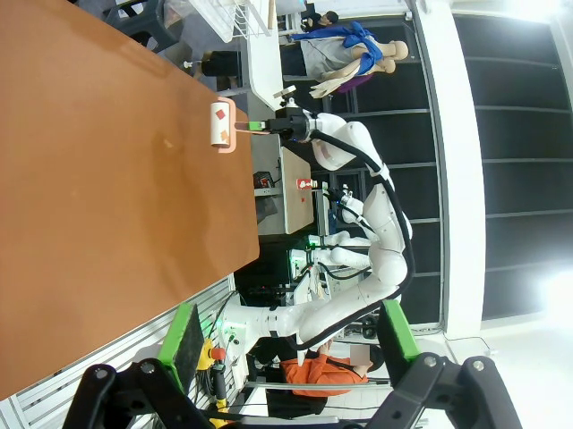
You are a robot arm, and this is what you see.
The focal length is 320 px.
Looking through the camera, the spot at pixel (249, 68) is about 138 cm away.
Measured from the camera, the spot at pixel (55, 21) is 34 cm away.
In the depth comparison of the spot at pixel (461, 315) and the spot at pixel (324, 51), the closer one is the spot at pixel (324, 51).
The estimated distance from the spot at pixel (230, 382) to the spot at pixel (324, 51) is 274 cm.
